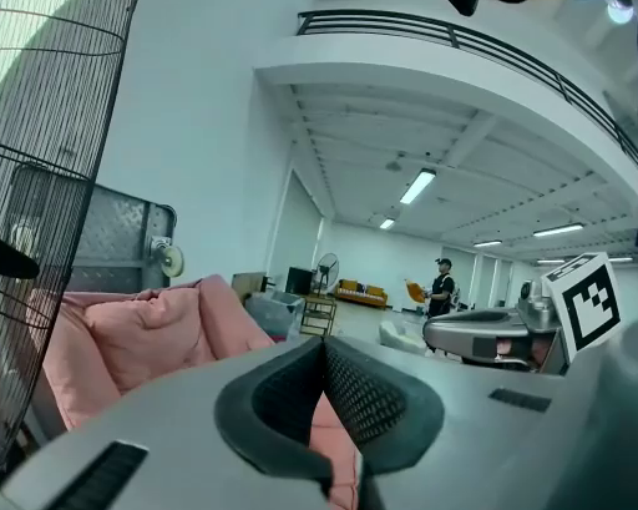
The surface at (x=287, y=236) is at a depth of 328 cm.
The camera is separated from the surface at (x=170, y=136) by 73 cm.
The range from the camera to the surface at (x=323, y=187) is 411 cm.
